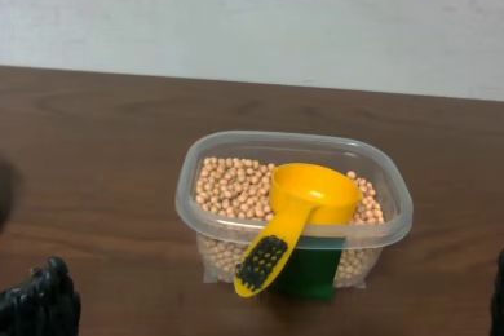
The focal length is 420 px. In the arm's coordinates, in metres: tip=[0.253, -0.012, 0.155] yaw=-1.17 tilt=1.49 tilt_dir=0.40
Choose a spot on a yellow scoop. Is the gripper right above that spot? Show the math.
Yellow scoop: pixel (312, 204)
Going straight down, the gripper lands: below the image
Error right in the image ≈ 0.029 m
Error up in the image ≈ 0.152 m
Image right, in the arm's axes = (cos(yaw), sin(yaw)) = (cos(-1.17), sin(-1.17)) = (0.390, -0.921)
Image up, in the arm's axes = (-sin(yaw), cos(yaw)) = (0.921, 0.390)
Move = error right · image right + error up · image up = 0.029 · (0.390, -0.921) + 0.152 · (0.921, 0.390) = (0.151, 0.033) m
New position = tip + move = (0.253, -0.012) + (0.151, 0.033) = (0.404, 0.021) m
Length of the move = √(0.151² + 0.033²) = 0.155 m
Lined up (within 0.02 m)? 0.155 ≥ 0.02, so no
